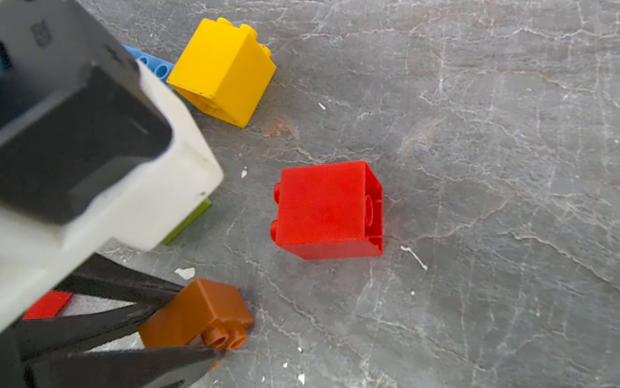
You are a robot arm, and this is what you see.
Q: Looking at this photo, is the point at x=433, y=311 or the point at x=1, y=63 farther from where the picture was taken?
A: point at x=433, y=311
Q: Find the distance between the point at x=359, y=241 and the camera. [inches] Leave out the unit.
A: 7.1
Q: The point at x=288, y=115 vs the point at x=16, y=35: is the first one nearer the camera? Write 1 for yes and 0 for no.
A: 0
Q: Work out how far the point at x=288, y=63 is from the camera's viewpoint. [inches] Leave out the unit.
A: 10.2
Q: Give the depth of the point at x=363, y=338 relative to the camera. [inches] Leave out the unit.
A: 7.7
